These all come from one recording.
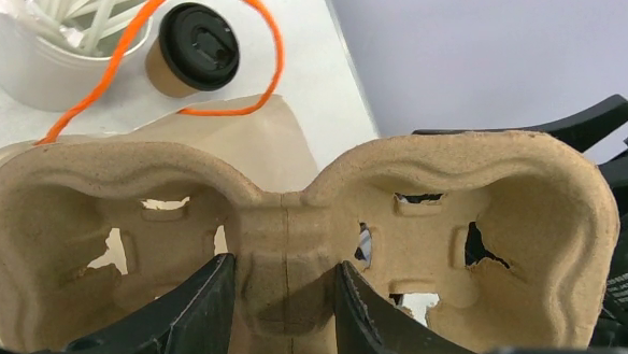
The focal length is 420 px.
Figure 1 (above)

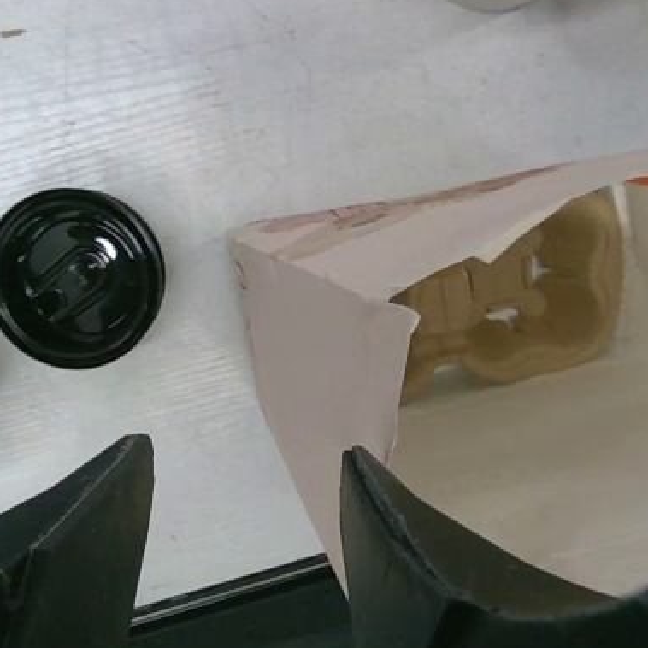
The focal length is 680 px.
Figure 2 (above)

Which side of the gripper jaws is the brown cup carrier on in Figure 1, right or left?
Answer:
right
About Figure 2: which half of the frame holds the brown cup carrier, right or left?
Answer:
right
